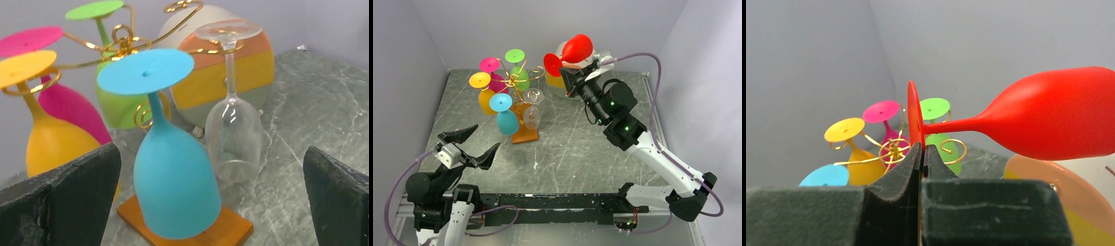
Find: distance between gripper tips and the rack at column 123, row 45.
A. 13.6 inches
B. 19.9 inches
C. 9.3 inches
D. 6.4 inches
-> C. 9.3 inches
